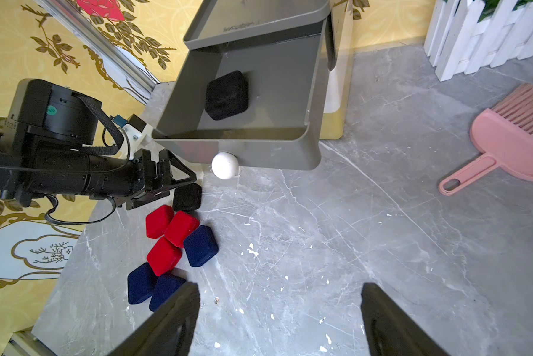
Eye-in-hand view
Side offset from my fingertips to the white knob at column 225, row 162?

5.6 cm left or so.

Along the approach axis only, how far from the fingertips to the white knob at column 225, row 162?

Looks like 13.7 cm.

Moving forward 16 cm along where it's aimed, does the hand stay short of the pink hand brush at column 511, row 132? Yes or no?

yes

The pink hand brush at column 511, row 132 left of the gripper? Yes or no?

no

